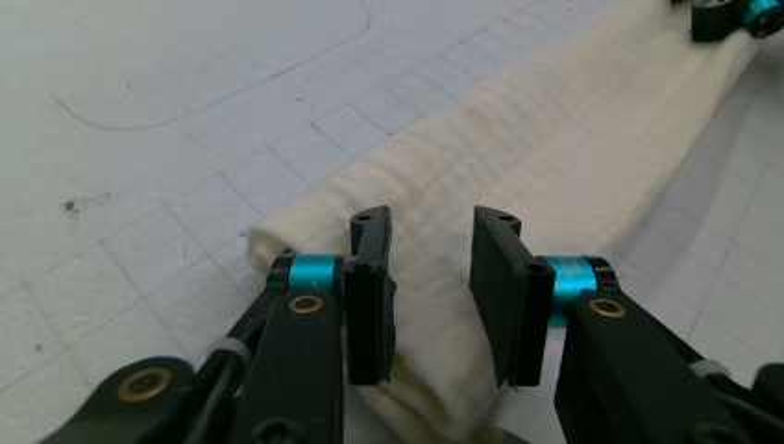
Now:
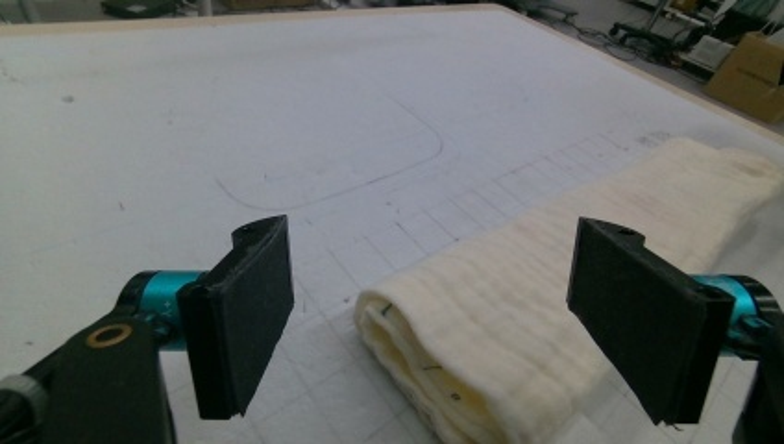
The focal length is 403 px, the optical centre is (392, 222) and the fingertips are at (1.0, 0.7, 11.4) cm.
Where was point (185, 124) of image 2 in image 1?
[5, 26]
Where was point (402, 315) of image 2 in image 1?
[299, 254]
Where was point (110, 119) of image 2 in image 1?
out of view
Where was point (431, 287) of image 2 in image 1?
[339, 212]
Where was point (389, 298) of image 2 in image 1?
[282, 236]
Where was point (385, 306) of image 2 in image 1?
[282, 245]
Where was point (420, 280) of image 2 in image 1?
[326, 204]
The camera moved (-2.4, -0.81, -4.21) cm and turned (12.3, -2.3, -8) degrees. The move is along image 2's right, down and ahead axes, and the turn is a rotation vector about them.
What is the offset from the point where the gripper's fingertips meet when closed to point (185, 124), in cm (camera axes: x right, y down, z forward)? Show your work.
Same point in image 1: (5, 26)
Lens distortion: small
Corrected for the turn = (5, 26) rotated by (-12.3, 2.3, 8) degrees = (87, 85)
Shift in x = 87 - 185 = -98 px
Pixels from centre = 87 - 392 = -305 px
Depth = (focal length * move right - pixels from centre * move ahead) / shift = (403 * (-2.4) - (-305) * (-4.21)) / (-98) = (-967.2 - 1284.05) / (-98) = -2251.25 / (-98) = 23.0 cm
Right of the camera = (x - centre x) * depth / focal length = (185 - 392) * 23.0 / 403 = -11.8 cm
Down from the camera = (y - centre y) * depth / focal length = (124 - 222) * 23.0 / 403 = -5.6 cm
Offset = (right, down, depth) - fingertips = (-11.8, -5.6, 23.0) - (1.0, 0.7, 11.4) = (-12.8, -6.3, 11.6) cm
Would closing now pinch that exact spot? no
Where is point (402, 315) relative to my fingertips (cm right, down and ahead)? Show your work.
Same point in image 1: (299, 254)
Lens distortion: small
Corrected for the turn = (299, 254) rotated by (-12.3, 2.3, 8) degrees = (303, 330)
Shift in x = 303 - 402 = -99 px
Pixels from centre = 303 - 392 = -89 px
Depth = (focal length * move right - pixels from centre * move ahead) / shift = (403 * (-2.4) - (-89) * (-4.21)) / (-99) = (-967.2 - 374.69) / (-99) = -1341.89 / (-99) = 13.6 cm
Right of the camera = (x - centre x) * depth / focal length = (402 - 392) * 13.6 / 403 = 0.3 cm
Down from the camera = (y - centre y) * depth / focal length = (315 - 222) * 13.6 / 403 = 3.1 cm
Offset = (right, down, depth) - fingertips = (0.3, 3.1, 13.6) - (1.0, 0.7, 11.4) = (-0.7, 2.4, 2.2) cm
Would closing now pinch that exact spot? no
